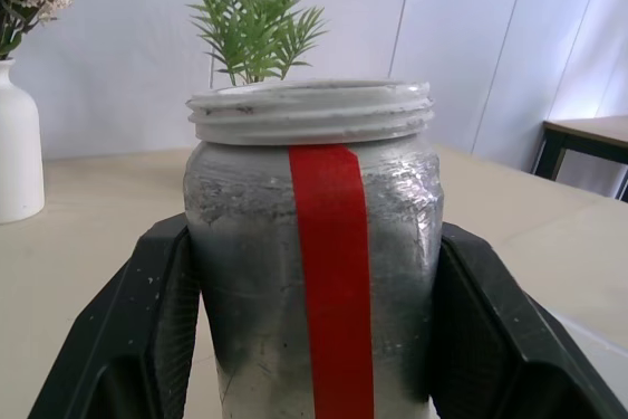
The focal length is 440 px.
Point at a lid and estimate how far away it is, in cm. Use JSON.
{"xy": [334, 110], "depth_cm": 6.7}
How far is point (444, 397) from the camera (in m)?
0.073
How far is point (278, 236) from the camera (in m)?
0.066
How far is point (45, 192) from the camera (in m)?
0.492
